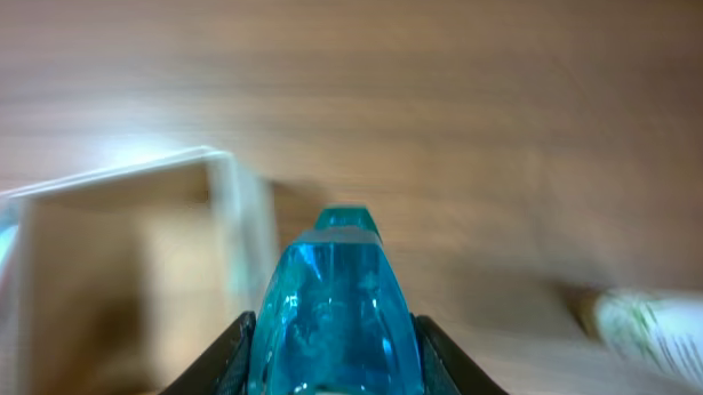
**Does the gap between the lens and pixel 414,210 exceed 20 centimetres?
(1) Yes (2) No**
1

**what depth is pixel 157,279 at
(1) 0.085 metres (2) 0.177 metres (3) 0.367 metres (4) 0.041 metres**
3

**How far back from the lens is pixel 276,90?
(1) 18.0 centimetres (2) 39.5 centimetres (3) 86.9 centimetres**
2

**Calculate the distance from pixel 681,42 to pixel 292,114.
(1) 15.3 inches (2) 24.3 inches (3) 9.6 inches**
1

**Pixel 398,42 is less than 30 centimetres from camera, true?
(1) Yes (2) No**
2

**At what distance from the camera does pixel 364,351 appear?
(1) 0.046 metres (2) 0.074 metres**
2

